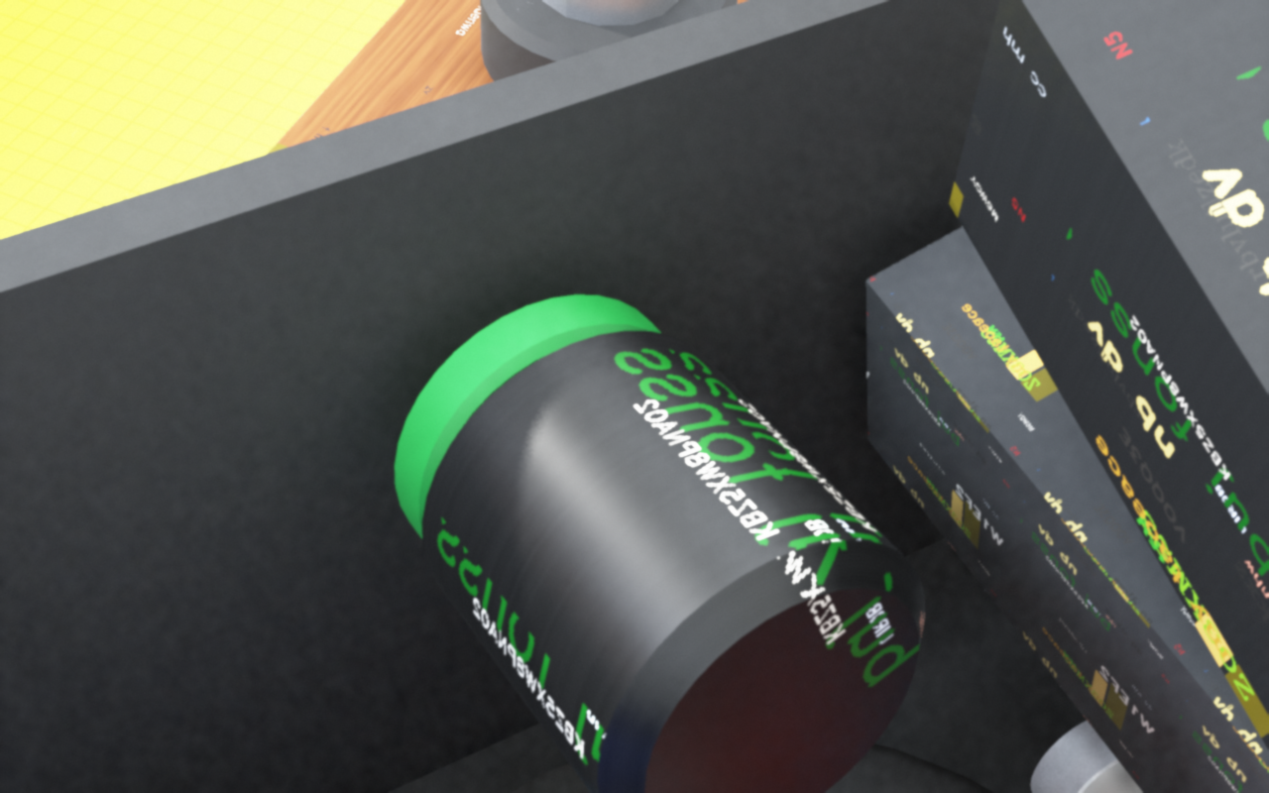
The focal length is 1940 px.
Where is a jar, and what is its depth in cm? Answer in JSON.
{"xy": [654, 558], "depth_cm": 33.3}
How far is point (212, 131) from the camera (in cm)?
208.1
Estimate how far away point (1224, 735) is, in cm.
38.1
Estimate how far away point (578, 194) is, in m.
0.40
